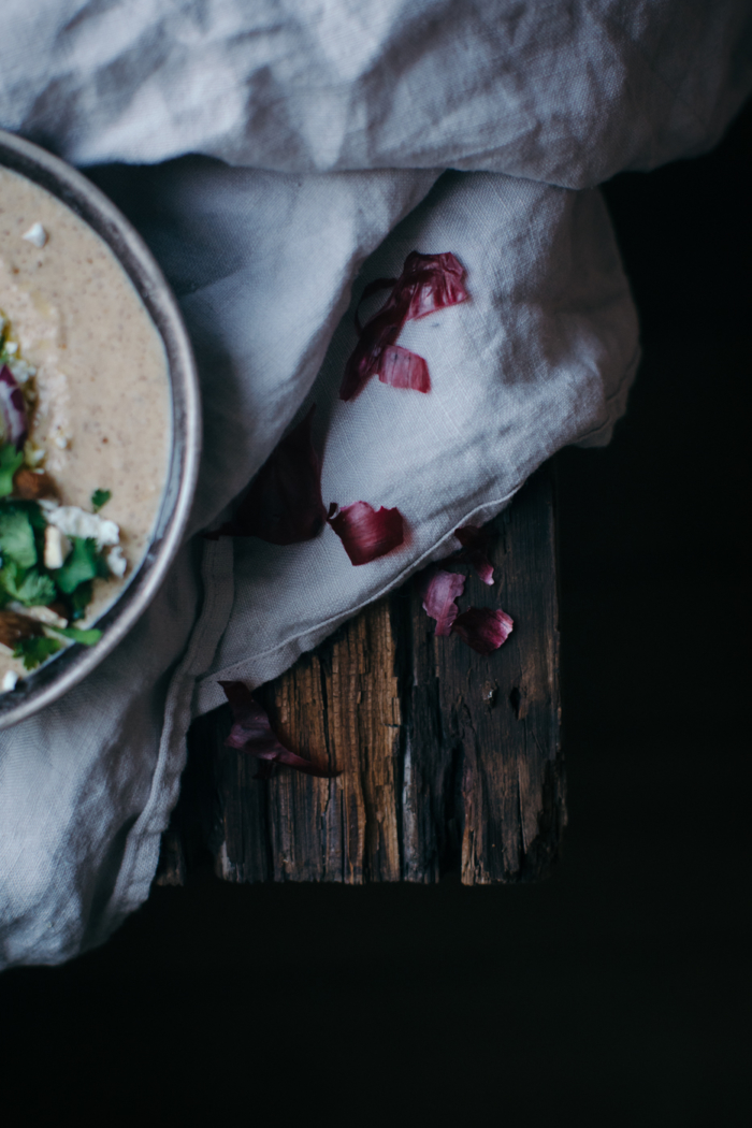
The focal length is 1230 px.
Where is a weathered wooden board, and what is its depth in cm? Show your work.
Position in the image: (402, 741)
Endpoints: (161, 880), (557, 630)
Size in the image = √((557 - 161)² + (880 - 630)²) = 468 px
Physical size ≈ 18.2 cm
Distance = focal length · physical size / size in the image = 1230 · 18.2 / 468 = 47.8 cm
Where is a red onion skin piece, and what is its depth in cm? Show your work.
Position in the image: (401, 309)
Endpoints: (340, 398), (451, 254)
Size in the image = √((451 - 340)² + (398 - 254)²) = 182 px
Physical size ≈ 6.5 cm
Distance = focal length · physical size / size in the image = 1230 · 6.5 / 182 = 43.9 cm
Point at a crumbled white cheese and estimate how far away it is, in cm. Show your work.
Position in the image: (81, 523)
Endpoints: (40, 504), (119, 538)
Size in the image = √((119 - 40)² + (538 - 504)²) = 86 px
Physical size ≈ 2.9 cm
Distance = focal length · physical size / size in the image = 1230 · 2.9 / 86 = 41.5 cm
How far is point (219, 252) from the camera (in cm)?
44.5
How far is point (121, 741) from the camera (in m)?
0.467
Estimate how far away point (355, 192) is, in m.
0.426
